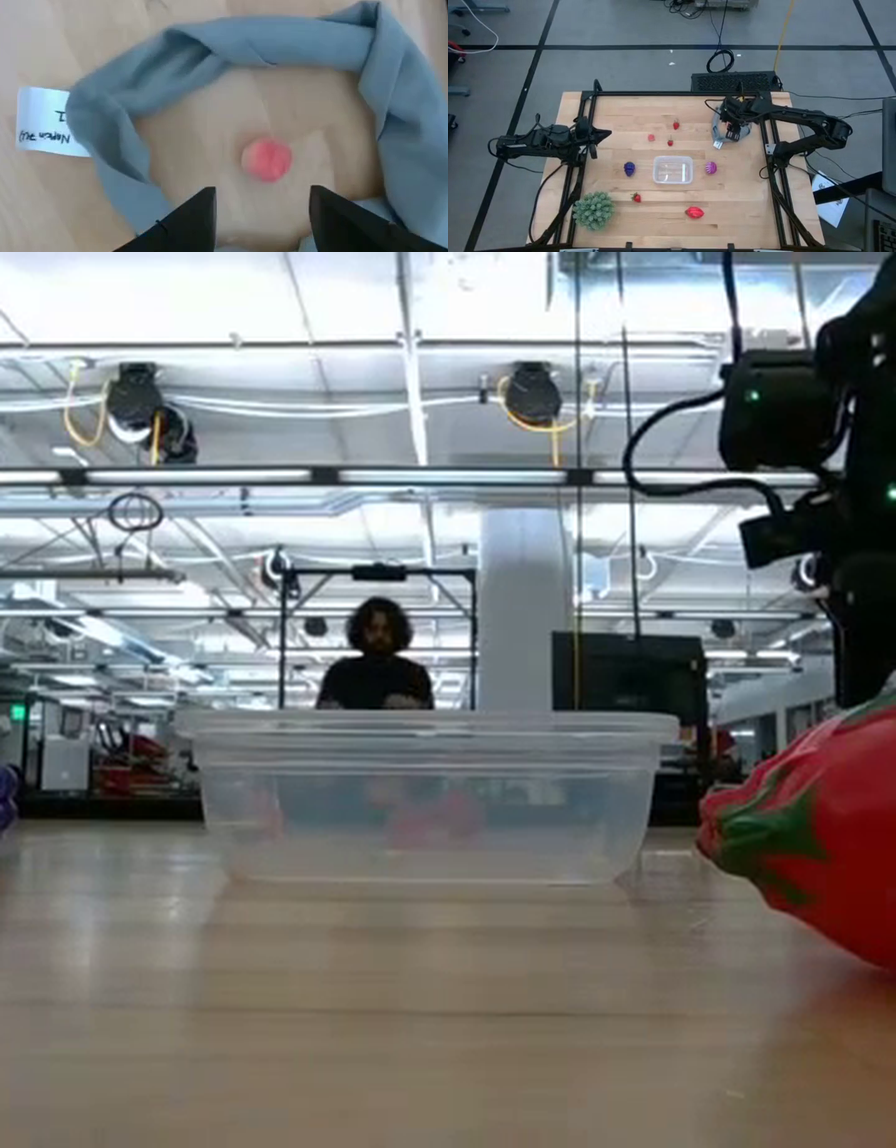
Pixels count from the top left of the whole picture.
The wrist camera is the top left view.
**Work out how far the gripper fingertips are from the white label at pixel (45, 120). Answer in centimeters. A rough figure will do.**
13

